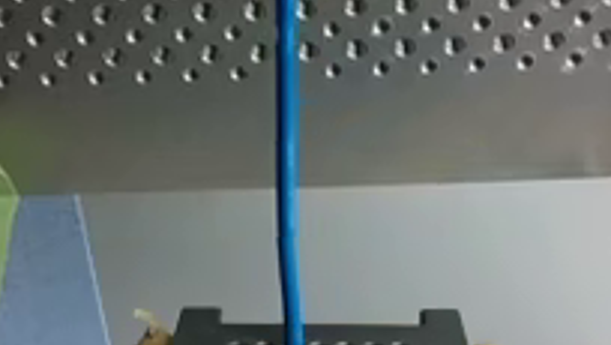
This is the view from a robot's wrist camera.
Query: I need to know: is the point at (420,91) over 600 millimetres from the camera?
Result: No
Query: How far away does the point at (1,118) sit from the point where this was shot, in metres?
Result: About 0.402 metres
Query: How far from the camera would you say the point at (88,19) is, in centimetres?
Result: About 36.6 centimetres
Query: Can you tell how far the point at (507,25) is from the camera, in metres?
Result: About 0.369 metres
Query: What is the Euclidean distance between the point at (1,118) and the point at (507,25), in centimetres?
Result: About 22.1 centimetres
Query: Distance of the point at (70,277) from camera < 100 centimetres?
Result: Yes
